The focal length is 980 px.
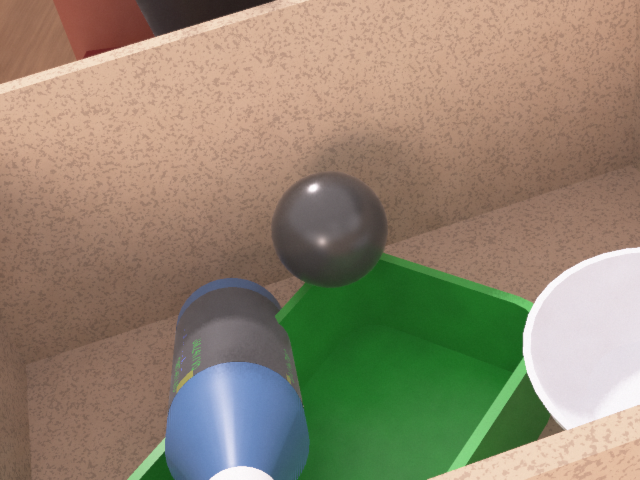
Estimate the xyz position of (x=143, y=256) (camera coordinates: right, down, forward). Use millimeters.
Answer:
(-97, 9, 538)

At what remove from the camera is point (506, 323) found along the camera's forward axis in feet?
1.528

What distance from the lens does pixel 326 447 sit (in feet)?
1.555

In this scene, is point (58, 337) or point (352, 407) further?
point (58, 337)

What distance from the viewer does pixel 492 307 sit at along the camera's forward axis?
0.464 metres

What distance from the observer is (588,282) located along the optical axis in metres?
0.431

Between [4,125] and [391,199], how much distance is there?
21.6 centimetres

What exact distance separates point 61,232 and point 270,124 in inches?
4.89

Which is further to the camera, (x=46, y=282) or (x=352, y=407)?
(x=46, y=282)

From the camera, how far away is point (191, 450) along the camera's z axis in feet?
1.204

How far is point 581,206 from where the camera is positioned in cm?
57.6

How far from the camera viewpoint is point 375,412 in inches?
19.08

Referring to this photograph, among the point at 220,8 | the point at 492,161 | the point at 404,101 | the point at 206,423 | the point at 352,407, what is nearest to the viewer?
the point at 206,423

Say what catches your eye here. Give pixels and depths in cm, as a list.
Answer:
- ball (329, 229): 44.6 cm

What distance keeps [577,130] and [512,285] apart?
0.104 m

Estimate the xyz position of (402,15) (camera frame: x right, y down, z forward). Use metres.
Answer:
(0.042, -0.113, 0.492)

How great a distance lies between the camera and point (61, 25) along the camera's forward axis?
1548 millimetres

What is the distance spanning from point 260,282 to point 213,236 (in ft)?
0.153
